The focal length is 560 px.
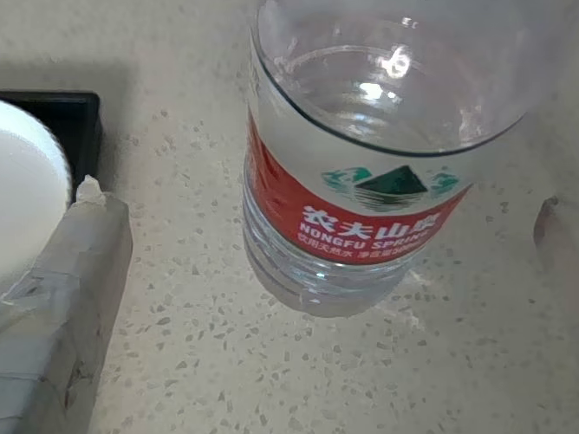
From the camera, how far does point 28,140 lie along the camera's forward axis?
0.210 metres

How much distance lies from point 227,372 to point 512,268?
11.3 centimetres

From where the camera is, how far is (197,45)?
256 millimetres

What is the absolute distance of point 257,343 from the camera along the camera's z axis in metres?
0.197

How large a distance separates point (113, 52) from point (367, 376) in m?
0.177

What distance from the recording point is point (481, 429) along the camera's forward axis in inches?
7.22

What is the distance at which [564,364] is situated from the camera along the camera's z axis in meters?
0.194

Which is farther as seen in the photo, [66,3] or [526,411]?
[66,3]

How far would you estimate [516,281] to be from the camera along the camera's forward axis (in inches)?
8.16

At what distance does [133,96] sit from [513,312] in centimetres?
17.8

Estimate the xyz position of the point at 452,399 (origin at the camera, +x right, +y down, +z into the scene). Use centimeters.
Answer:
(5.6, 6.3, 18.8)

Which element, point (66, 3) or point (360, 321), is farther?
point (66, 3)

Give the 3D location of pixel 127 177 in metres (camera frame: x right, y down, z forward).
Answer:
(-0.066, -0.016, 0.229)

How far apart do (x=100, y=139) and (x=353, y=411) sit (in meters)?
0.147

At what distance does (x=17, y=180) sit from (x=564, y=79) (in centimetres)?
23.3

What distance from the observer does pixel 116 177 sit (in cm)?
22.9

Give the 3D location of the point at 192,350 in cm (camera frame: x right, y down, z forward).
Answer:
(-3.5, 4.8, 19.6)

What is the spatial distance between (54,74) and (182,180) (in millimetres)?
77

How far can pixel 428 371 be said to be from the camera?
19.3 centimetres

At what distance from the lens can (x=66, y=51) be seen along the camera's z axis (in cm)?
24.9

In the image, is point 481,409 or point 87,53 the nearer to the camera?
point 481,409
